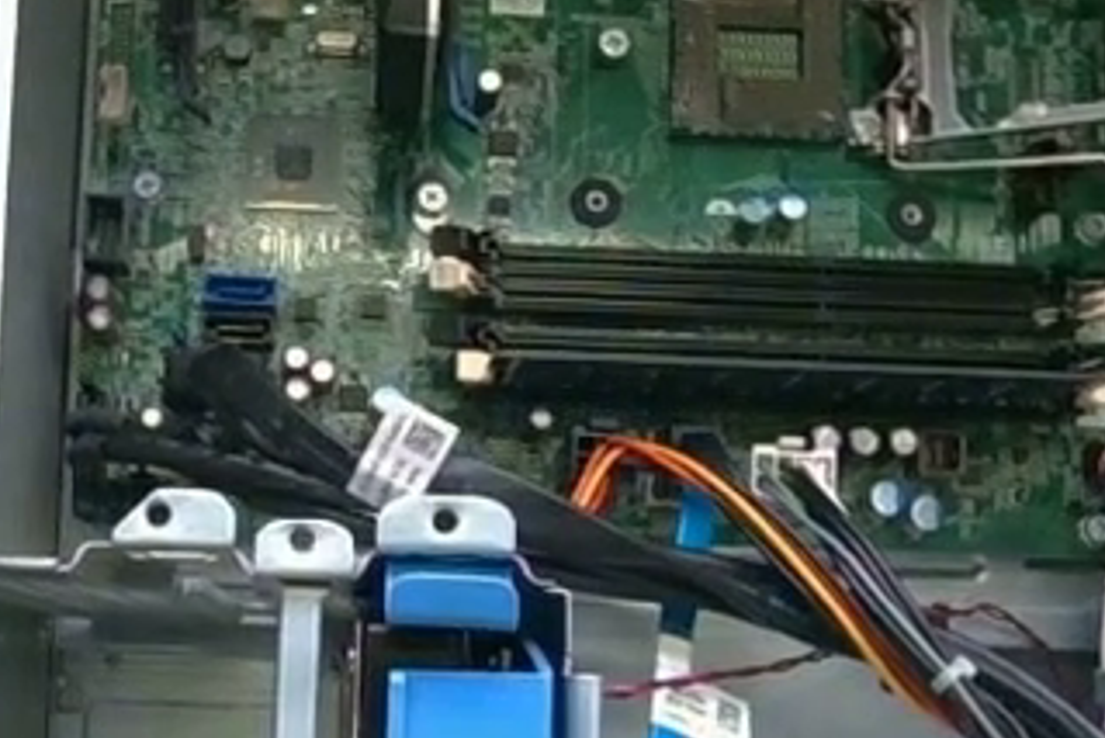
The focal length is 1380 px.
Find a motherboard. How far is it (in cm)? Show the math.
Position in the image: (504, 43)
Edge pixels: (91, 138), (1103, 138)
Span in pixels = 1103 - 91 = 1012 px
Real span ≈ 23.5 cm
Distance from the camera = focal length * real span / span in pixels = 1380 * 23.5 / 1012 = 32.0 cm
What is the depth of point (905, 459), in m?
0.315
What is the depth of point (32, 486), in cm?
27.1
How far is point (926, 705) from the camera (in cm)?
26.2
